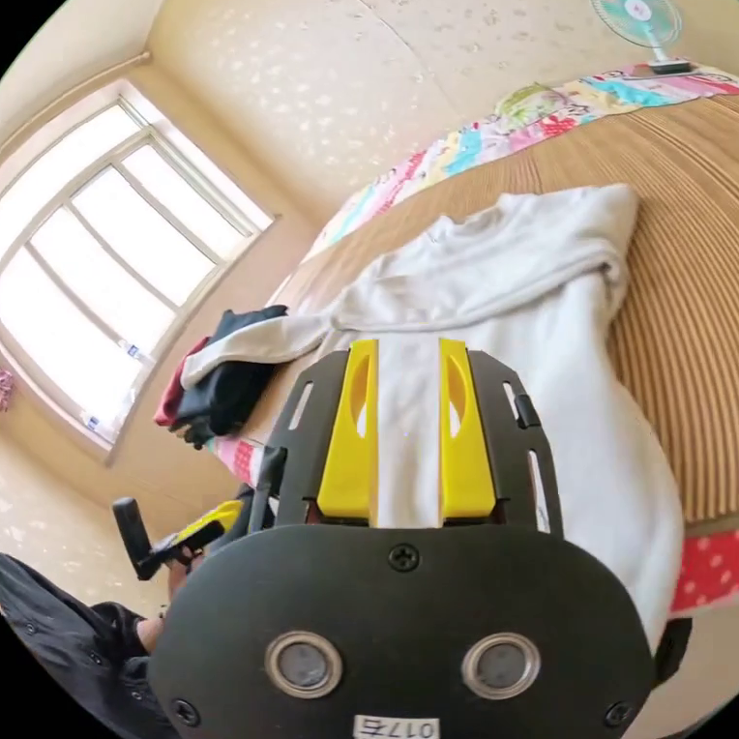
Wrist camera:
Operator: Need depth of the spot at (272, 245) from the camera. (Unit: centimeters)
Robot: Maybe 201.2 centimeters.
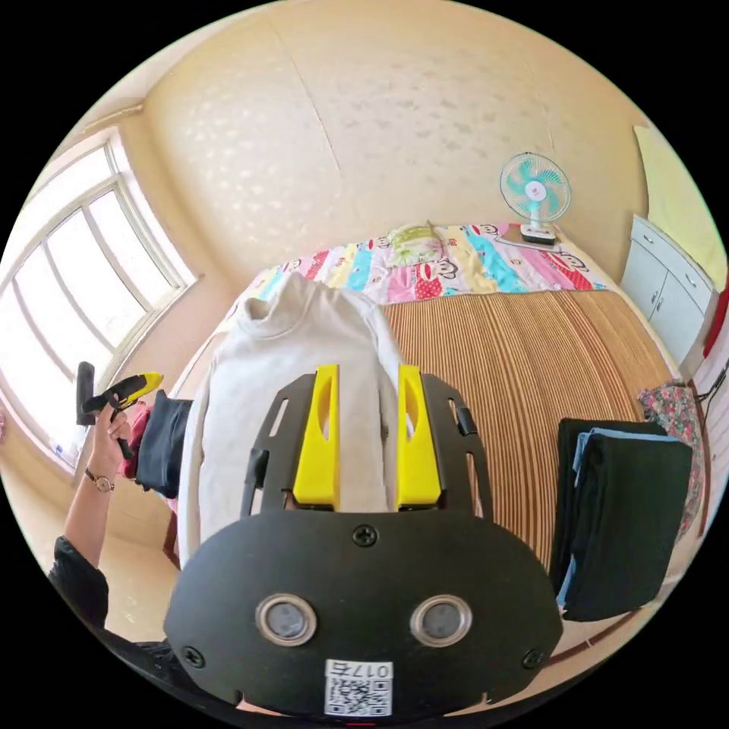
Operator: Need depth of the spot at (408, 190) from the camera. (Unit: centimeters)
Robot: Maybe 115.4 centimeters.
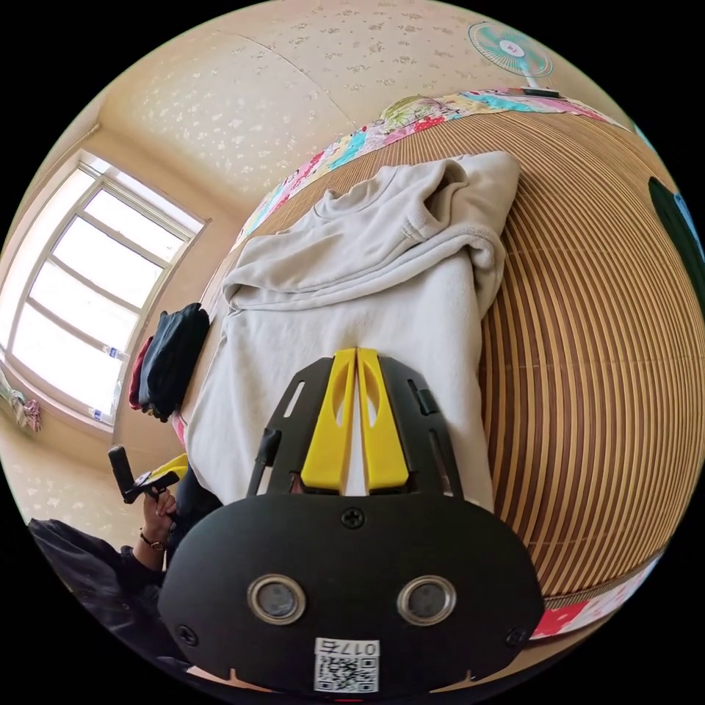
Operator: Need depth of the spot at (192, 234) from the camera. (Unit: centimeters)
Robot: Maybe 151.3 centimeters.
